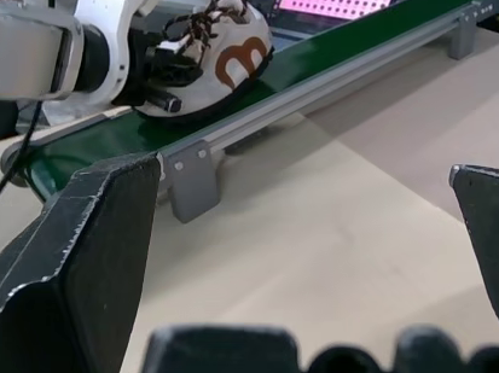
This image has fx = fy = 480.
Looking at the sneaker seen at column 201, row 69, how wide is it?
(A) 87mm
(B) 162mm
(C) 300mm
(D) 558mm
(A) 87mm

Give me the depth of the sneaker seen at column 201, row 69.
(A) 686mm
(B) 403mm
(B) 403mm

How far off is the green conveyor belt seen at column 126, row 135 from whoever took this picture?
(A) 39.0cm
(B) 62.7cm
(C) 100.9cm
(A) 39.0cm

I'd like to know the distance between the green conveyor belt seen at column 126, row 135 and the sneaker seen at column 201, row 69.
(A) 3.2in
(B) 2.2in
(A) 3.2in

